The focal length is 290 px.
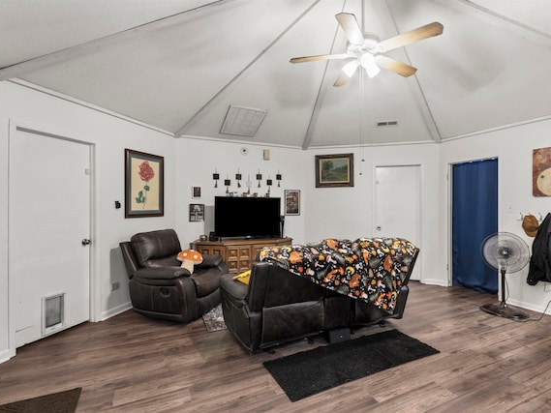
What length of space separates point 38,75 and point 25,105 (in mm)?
314

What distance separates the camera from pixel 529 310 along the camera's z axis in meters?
3.72

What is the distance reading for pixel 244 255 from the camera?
15.6 ft

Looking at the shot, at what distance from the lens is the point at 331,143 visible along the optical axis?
5566 millimetres

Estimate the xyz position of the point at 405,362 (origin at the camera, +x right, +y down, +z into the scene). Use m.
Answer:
(1.15, 1.38, 2.51)

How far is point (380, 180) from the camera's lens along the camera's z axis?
5.44 meters

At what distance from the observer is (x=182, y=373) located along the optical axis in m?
2.42

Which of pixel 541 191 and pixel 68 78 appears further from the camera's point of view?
pixel 541 191

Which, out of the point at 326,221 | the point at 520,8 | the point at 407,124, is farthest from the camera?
the point at 326,221

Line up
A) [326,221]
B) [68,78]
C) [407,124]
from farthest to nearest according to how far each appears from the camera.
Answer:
1. [326,221]
2. [407,124]
3. [68,78]

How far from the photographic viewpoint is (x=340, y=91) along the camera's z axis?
434 cm

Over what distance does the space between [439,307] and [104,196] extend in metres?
4.63

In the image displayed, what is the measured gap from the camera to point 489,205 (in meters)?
4.38

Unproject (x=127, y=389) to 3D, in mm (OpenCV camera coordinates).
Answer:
(-1109, 1376, 2229)

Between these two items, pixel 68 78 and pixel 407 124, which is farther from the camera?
pixel 407 124

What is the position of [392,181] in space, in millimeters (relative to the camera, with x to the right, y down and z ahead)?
(2220, -477, 5369)

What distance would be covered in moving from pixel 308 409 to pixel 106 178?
11.2 ft

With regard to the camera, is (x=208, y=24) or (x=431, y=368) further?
(x=208, y=24)

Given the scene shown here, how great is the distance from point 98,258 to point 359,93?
167 inches

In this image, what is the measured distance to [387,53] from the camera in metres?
3.61

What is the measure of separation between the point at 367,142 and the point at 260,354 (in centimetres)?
417

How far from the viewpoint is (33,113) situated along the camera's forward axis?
2977 millimetres

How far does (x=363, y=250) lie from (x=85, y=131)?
11.1 ft
